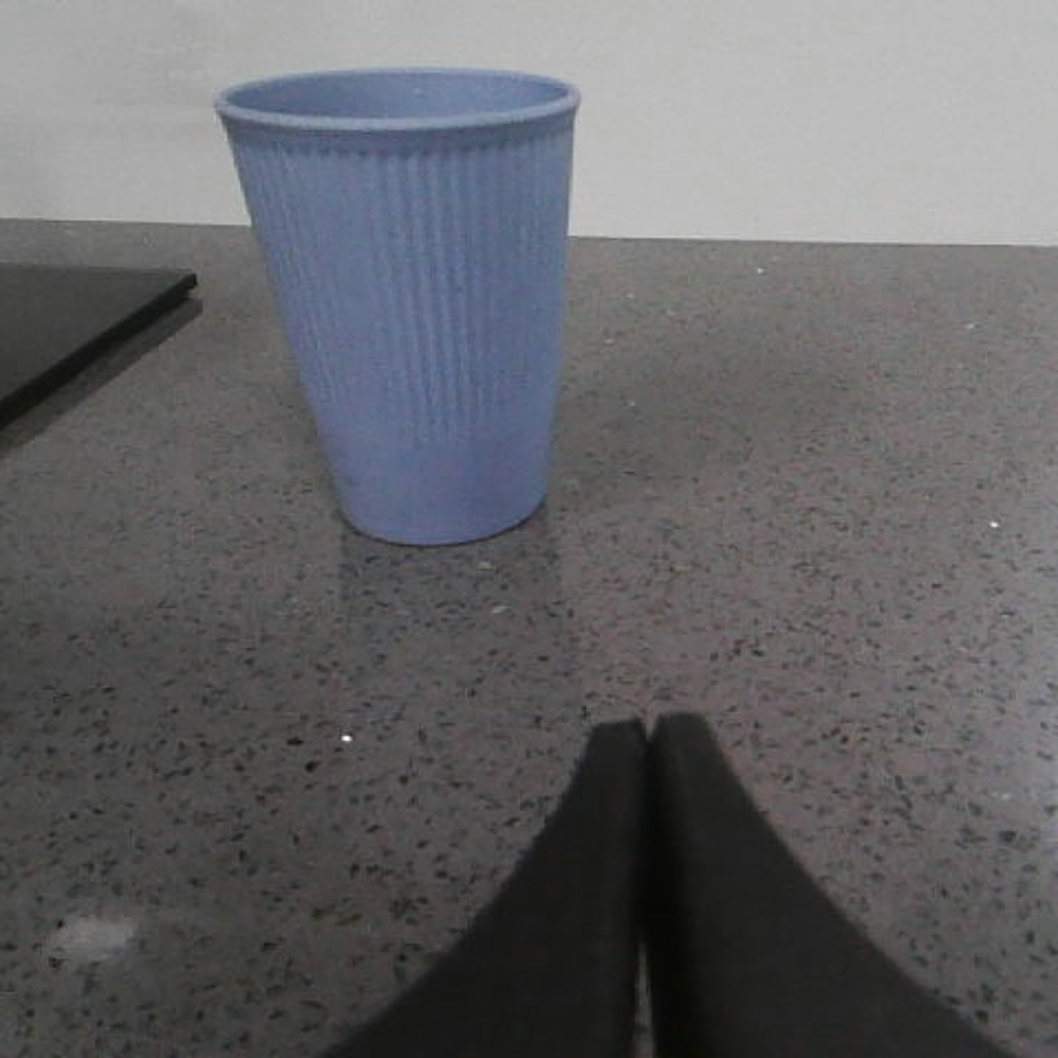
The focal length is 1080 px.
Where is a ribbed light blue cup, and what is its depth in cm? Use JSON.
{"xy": [404, 188], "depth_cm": 22.6}
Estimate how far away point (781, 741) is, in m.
0.22
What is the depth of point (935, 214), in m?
0.55
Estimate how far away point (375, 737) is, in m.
0.22
